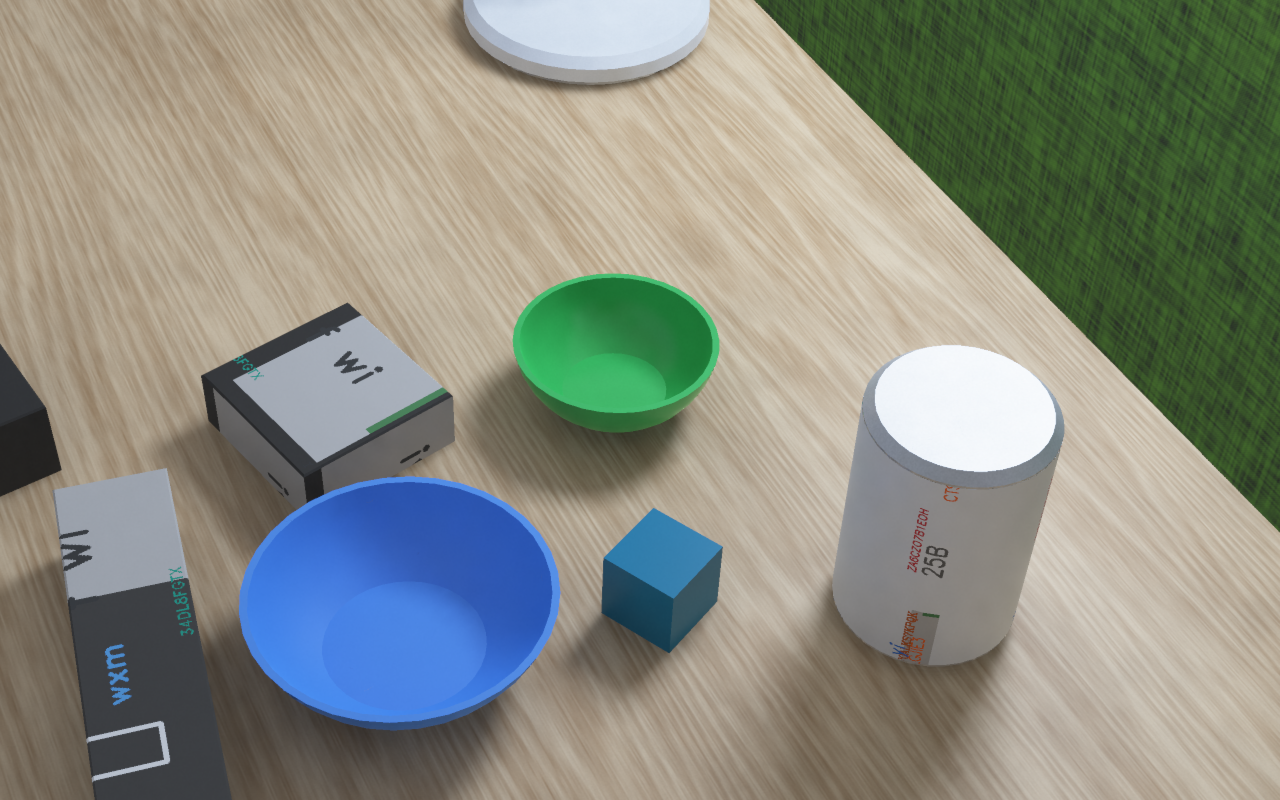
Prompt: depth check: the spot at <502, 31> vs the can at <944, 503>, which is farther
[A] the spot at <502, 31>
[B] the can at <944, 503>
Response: [A]

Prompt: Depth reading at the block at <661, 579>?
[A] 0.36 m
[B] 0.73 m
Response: [B]

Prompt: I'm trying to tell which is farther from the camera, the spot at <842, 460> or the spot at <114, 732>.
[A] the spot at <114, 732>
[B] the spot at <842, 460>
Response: [B]

